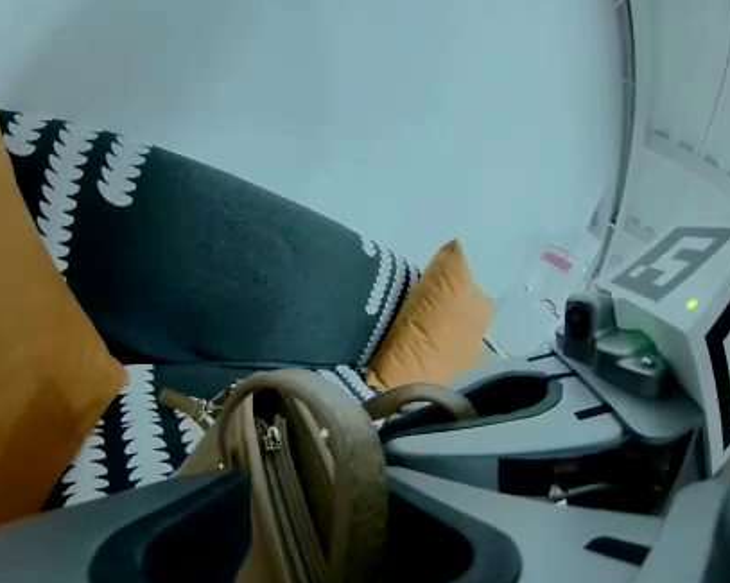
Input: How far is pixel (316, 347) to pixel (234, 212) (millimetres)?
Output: Approx. 351 millimetres.
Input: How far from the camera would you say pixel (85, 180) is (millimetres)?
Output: Approx. 227 millimetres.
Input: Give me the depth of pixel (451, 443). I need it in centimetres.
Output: Approx. 10.0 centimetres.
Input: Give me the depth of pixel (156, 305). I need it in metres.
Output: Approx. 0.334 metres.
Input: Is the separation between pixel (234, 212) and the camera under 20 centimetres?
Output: No.
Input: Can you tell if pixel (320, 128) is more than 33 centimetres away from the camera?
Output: Yes.
